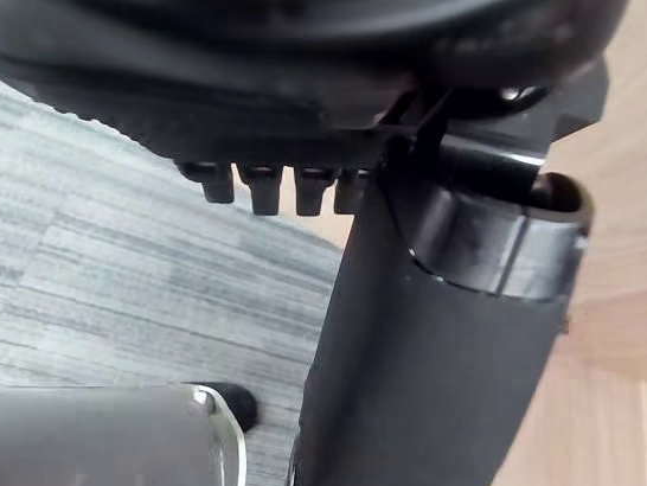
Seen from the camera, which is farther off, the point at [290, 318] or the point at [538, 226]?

point at [290, 318]

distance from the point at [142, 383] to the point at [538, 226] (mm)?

498

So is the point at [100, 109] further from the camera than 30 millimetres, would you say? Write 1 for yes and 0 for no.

1

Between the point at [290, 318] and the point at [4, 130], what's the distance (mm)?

465

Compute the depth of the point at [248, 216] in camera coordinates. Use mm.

553

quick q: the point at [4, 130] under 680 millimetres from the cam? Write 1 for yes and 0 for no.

1

